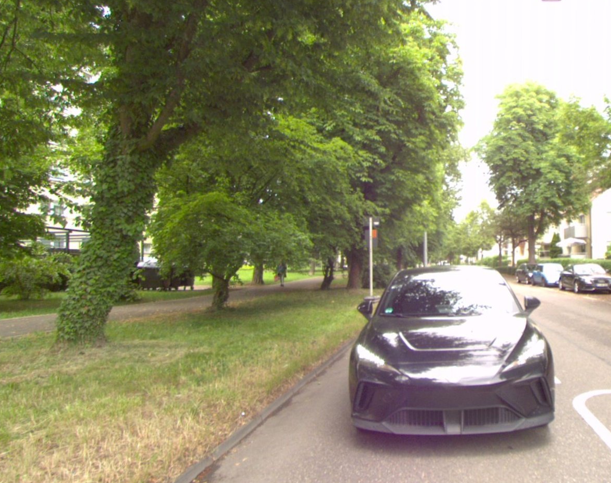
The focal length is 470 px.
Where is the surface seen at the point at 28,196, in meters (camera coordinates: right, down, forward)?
(-8.50, -1.40, 18.71)

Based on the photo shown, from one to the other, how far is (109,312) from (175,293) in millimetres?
17346

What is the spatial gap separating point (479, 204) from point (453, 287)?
239 ft

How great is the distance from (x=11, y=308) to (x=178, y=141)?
13.0 metres

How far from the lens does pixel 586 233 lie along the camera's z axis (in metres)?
41.5

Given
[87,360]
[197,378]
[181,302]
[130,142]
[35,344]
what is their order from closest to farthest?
[197,378] → [130,142] → [87,360] → [35,344] → [181,302]

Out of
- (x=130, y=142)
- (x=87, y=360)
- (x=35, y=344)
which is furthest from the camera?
(x=35, y=344)

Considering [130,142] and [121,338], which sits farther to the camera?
[121,338]

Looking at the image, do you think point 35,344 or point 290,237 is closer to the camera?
point 35,344

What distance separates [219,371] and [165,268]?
543 centimetres

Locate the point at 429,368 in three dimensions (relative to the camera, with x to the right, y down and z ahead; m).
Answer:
(1.01, 1.02, 3.64)

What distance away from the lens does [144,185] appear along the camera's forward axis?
284 inches

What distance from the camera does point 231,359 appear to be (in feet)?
24.8

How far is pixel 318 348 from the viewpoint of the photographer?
8548 mm

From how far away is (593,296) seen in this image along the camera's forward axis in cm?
1791

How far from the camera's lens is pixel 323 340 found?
9.68 m

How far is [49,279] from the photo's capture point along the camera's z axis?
78.2 feet

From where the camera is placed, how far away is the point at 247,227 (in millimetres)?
11484

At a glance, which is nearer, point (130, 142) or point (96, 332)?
point (130, 142)

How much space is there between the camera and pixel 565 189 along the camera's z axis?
32913mm

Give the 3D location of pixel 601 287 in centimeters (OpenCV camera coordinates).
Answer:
(1296, 200, 1806)

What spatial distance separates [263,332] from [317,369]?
129 inches

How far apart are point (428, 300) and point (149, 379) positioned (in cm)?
374
